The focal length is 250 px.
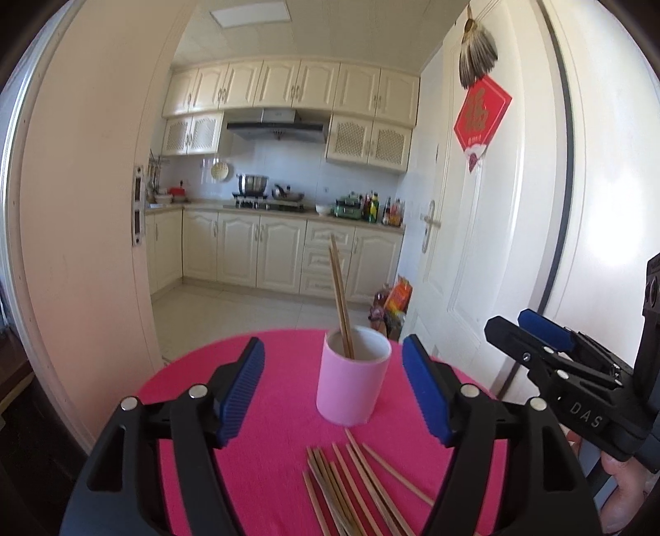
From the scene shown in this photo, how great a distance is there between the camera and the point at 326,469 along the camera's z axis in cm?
22.2

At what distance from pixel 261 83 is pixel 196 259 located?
1.853 metres

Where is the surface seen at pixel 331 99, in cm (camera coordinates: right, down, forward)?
(-1.9, -161.2, 191.3)

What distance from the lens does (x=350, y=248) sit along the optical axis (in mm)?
2183

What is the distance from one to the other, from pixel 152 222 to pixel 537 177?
7.600ft

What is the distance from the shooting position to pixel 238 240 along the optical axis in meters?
2.190

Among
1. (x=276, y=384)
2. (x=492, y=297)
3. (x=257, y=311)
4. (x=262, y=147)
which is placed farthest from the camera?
(x=262, y=147)

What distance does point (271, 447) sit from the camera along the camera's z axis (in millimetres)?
240

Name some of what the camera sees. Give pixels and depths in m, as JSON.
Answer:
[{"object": "pink-covered round table", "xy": [268, 433], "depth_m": 0.261}, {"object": "white door", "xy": [474, 248], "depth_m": 0.706}, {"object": "pink cup", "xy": [353, 392], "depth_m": 0.276}]

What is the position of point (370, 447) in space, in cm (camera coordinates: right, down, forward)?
(4.5, 21.0, 25.7)

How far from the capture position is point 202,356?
37.4cm

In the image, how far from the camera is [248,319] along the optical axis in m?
1.931

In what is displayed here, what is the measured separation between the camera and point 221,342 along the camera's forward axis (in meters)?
0.422

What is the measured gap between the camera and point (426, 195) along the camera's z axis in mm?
1629

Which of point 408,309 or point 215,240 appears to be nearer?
point 408,309

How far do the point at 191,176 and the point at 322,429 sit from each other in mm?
3051

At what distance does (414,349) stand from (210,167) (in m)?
3.004

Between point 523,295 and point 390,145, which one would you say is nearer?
point 523,295
